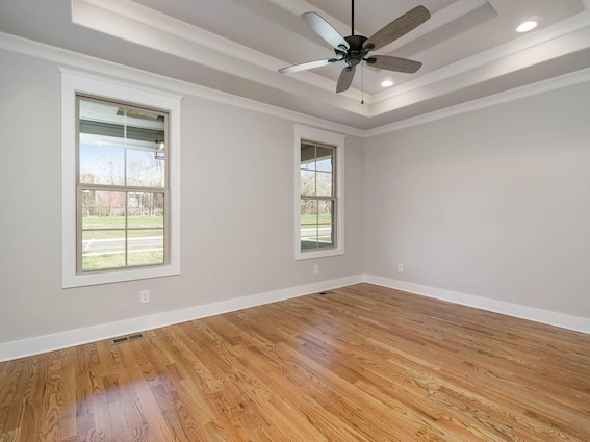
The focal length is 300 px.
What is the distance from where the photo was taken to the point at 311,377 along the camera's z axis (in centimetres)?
229

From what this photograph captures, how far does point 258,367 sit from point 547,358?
8.11 feet

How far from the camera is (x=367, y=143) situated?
5.34 metres

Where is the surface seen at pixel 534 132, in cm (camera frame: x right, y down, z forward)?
(278, -103, 337)

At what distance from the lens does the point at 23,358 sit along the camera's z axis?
8.69 feet

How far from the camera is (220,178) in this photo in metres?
3.75

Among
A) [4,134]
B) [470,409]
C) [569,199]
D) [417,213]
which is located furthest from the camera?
[417,213]

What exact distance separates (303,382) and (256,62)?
10.4 feet

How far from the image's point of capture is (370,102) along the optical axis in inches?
179

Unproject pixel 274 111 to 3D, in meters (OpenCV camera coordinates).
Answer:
(-0.28, -1.51, 4.18)

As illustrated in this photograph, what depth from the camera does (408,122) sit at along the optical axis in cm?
466

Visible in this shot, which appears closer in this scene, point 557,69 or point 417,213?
point 557,69

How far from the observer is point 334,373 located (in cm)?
232

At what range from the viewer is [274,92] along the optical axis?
144 inches

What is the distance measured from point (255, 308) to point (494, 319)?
2901mm

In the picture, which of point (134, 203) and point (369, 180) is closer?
point (134, 203)

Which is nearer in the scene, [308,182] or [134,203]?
[134,203]

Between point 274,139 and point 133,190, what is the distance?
6.23 ft

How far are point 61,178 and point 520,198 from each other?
4.87 m

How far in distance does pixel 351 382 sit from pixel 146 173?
2917mm

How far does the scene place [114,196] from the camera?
3192 millimetres

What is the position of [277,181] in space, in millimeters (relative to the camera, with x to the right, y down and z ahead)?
(-241, -561, 4275)

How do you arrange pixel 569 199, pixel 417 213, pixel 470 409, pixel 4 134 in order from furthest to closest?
1. pixel 417 213
2. pixel 569 199
3. pixel 4 134
4. pixel 470 409
